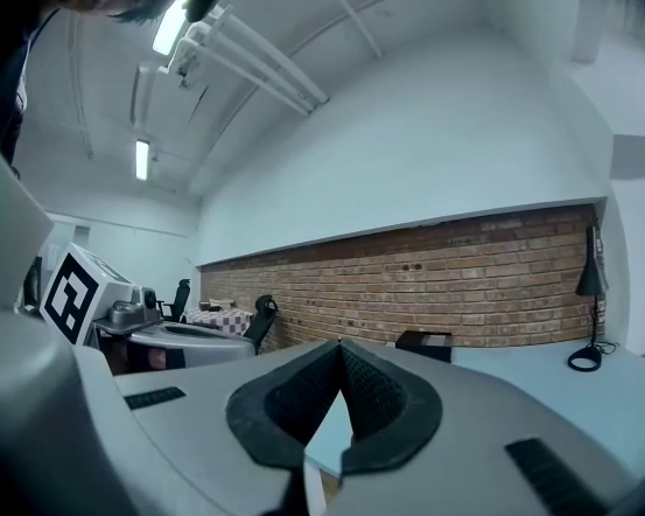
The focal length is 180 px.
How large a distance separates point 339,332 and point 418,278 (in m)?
0.652

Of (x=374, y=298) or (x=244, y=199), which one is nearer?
(x=374, y=298)

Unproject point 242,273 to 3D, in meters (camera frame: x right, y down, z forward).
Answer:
(-1.062, 0.208, 2.238)

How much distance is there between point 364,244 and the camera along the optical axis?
1.125 meters

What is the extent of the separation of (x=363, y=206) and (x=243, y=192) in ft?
6.039

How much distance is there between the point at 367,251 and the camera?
43.44 inches

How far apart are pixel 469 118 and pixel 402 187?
56.8 centimetres

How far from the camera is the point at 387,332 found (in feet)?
3.164

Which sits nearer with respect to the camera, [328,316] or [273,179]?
[328,316]

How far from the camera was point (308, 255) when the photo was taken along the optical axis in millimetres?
1454

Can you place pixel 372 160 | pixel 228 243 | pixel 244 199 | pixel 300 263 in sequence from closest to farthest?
pixel 372 160 < pixel 300 263 < pixel 244 199 < pixel 228 243

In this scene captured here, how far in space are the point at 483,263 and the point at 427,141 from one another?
72.2 cm

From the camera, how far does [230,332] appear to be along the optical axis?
1.709 meters

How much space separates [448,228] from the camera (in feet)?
2.605

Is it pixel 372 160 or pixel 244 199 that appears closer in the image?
pixel 372 160

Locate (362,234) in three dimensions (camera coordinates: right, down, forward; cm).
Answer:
(24.3, -14.8, 105.2)

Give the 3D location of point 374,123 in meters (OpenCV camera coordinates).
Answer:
(0.340, -0.928, 0.988)

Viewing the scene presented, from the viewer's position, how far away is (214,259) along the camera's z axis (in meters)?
2.701

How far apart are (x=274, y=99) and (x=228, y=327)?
256.9 centimetres

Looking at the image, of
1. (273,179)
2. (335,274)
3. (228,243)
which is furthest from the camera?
(228,243)

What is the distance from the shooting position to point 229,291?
8.184 ft

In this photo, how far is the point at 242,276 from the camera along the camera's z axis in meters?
2.230

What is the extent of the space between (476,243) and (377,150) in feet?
2.630
